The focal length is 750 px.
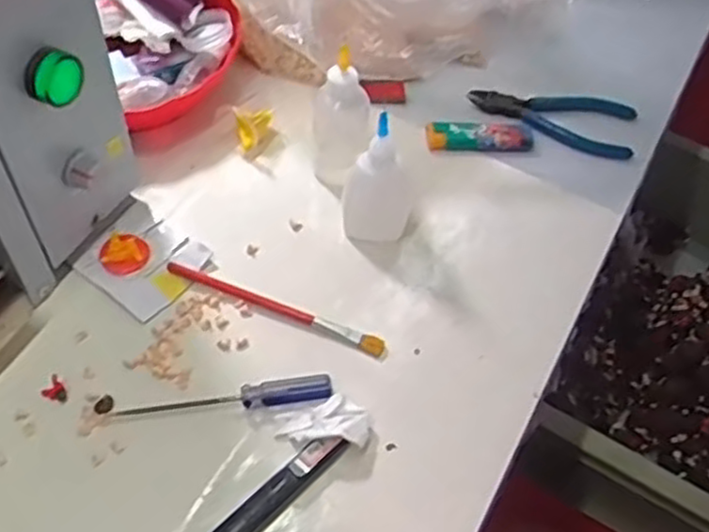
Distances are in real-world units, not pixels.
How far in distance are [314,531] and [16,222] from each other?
0.233 m

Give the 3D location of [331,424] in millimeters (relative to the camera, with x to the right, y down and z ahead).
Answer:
(-13, 88, 415)

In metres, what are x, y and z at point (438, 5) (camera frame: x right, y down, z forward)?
(0.064, -0.198, 0.568)

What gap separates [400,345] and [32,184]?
9.03 inches

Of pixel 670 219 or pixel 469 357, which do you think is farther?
pixel 670 219

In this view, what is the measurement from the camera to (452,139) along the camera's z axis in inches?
21.61

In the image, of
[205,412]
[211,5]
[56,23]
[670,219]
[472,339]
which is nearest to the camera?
[56,23]

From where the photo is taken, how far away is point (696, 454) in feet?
2.361

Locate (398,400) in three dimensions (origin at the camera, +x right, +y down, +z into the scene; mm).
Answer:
(25, 78, 436)

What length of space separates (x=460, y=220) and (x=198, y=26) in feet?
0.816

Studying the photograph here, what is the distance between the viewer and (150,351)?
446 millimetres

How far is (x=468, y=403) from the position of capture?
1.474ft

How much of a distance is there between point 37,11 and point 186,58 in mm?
198

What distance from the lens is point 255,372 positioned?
44.0cm

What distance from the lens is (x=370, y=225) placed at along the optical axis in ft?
1.619

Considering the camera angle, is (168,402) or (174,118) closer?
(168,402)

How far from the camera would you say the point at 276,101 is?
23.44 inches

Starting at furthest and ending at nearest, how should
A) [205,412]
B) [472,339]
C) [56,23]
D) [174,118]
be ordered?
1. [174,118]
2. [472,339]
3. [205,412]
4. [56,23]

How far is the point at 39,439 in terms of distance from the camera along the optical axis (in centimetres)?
41.2

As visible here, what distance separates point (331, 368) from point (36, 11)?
243 mm

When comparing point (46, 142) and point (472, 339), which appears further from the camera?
point (472, 339)

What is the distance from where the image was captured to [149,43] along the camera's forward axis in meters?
0.550

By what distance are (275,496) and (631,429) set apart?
18.20 inches
